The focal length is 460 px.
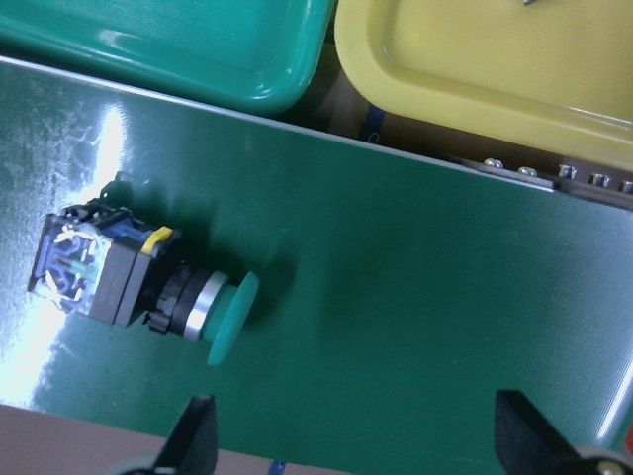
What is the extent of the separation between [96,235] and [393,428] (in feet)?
0.494

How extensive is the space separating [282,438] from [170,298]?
0.305ft

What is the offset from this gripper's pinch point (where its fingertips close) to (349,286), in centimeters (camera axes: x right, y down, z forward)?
(0.1, -3.7, 3.2)

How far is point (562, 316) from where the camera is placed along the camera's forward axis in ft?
0.641

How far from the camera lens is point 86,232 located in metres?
0.155

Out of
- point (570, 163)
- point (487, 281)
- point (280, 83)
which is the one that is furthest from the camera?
point (570, 163)

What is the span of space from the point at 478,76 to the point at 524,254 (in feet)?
0.333

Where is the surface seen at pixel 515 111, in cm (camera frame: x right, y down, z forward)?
(9.2, -5.9, 21.3)

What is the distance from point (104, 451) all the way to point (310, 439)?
172mm

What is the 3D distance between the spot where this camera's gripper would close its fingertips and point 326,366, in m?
0.042

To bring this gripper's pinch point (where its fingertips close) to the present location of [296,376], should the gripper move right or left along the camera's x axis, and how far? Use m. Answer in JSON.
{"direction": "left", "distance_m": 0.022}

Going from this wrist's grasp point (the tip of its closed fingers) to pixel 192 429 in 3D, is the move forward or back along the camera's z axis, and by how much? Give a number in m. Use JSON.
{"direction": "back", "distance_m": 0.038}

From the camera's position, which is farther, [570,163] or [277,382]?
[570,163]

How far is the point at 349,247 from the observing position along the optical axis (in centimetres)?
18.8

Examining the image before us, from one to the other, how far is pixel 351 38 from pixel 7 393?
0.221 metres

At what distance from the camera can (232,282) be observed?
0.191 metres

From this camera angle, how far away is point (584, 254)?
188 millimetres

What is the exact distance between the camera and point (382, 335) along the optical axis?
0.650ft

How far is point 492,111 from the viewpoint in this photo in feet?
0.697

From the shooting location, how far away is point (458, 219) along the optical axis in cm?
18.4

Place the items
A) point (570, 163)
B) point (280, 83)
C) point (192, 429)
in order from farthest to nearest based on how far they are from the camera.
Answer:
point (570, 163), point (280, 83), point (192, 429)

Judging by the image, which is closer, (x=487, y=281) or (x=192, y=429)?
(x=192, y=429)

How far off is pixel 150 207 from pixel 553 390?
0.191 metres

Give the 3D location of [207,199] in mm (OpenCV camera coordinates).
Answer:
(-44, -15, 183)

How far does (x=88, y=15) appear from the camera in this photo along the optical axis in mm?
229

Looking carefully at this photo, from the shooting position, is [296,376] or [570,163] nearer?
[296,376]

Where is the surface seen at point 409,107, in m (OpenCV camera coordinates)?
(0.042, -0.060, 0.212)
